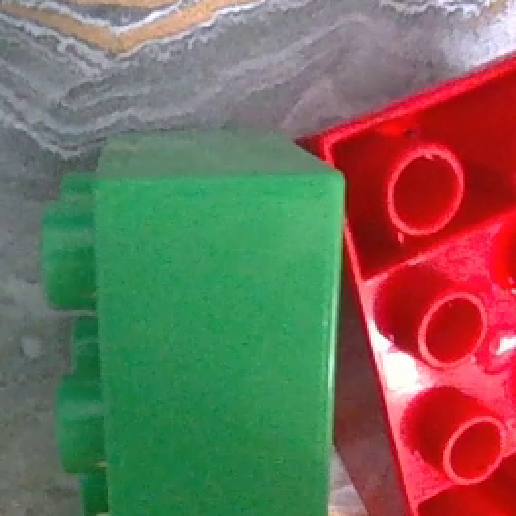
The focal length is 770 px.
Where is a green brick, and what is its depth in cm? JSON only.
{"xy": [199, 244], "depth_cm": 5.9}
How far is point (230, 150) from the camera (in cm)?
7.2
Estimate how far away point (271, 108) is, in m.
0.09
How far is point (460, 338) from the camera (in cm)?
8.5
